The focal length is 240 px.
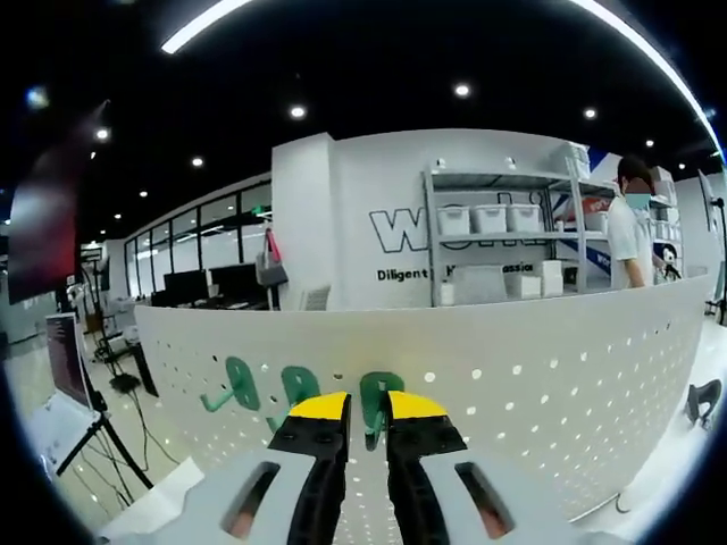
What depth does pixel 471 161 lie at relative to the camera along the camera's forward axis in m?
2.250

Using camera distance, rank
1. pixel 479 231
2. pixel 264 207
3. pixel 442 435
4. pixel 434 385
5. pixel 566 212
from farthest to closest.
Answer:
pixel 264 207 > pixel 566 212 > pixel 479 231 > pixel 434 385 > pixel 442 435

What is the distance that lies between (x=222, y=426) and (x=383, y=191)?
2593 mm

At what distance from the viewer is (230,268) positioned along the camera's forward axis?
3.191 metres

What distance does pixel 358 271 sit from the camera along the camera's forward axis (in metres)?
2.648

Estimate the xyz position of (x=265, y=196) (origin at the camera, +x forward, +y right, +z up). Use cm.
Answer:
(318.8, -151.6, 124.9)

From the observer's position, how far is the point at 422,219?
2.445 meters

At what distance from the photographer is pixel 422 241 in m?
2.477

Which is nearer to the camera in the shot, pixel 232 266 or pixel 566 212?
pixel 566 212

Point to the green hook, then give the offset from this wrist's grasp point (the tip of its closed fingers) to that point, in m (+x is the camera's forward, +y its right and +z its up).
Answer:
(378,399), offset (-0.002, -0.005, -0.012)

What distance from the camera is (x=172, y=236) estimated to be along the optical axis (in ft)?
12.260

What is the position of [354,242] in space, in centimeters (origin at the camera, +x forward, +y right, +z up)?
(261.7, -13.7, 42.4)

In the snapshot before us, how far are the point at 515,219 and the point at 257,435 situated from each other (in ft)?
7.015

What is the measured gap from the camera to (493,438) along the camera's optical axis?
0.116m

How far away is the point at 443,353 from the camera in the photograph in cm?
11.7

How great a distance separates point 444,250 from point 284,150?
2.124 m

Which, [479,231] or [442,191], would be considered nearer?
[479,231]

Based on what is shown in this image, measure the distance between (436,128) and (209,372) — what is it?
9.679ft

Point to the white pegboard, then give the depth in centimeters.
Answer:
(534,375), 10.7 centimeters
